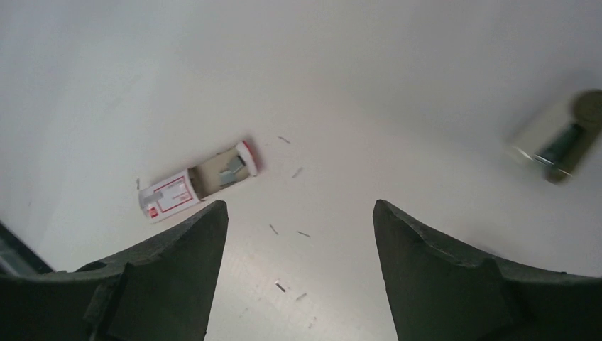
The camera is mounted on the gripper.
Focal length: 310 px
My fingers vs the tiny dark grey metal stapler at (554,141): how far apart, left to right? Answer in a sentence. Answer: The left/right gap between the gripper fingers and the tiny dark grey metal stapler at (554,141) measures 17.6 cm to the right.
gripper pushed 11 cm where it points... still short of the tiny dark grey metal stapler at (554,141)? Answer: no
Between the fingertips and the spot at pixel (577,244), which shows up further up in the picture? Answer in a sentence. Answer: The fingertips are further up in the picture.
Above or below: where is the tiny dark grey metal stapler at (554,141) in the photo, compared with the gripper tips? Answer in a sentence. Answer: In the photo, the tiny dark grey metal stapler at (554,141) is above the gripper tips.
